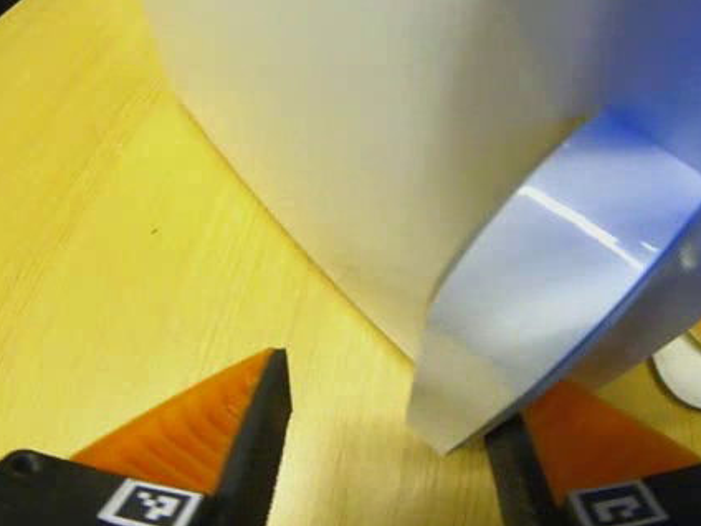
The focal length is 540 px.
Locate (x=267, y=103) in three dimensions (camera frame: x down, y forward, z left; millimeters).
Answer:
(-67, 190, 32)

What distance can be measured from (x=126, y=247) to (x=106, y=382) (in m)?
0.10

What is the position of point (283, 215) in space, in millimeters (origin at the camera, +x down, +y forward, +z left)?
(-27, 274, 35)

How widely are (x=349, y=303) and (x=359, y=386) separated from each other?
0.167ft

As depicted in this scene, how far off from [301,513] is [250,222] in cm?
18.7

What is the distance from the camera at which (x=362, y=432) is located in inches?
9.59

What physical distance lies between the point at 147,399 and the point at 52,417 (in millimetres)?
60

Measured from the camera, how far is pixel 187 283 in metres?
0.29

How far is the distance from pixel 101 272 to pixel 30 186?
0.11 m

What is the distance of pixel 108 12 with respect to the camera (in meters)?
0.45

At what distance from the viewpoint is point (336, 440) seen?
242mm

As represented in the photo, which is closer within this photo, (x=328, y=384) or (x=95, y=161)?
(x=328, y=384)

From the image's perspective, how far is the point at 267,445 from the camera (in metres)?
0.12

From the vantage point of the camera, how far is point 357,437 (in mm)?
242

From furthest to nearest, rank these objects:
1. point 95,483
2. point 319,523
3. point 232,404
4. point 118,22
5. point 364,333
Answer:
point 118,22
point 364,333
point 319,523
point 232,404
point 95,483

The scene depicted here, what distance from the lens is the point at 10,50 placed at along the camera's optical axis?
0.42m

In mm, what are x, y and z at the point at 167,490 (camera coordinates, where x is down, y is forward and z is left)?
(46, 80, 31)

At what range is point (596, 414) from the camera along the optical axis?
111mm

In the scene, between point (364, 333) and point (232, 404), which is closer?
point (232, 404)

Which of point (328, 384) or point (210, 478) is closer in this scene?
point (210, 478)

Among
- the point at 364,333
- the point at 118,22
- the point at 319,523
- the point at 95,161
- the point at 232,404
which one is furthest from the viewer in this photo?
the point at 118,22

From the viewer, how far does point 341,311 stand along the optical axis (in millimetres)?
277

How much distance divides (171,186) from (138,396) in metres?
0.15
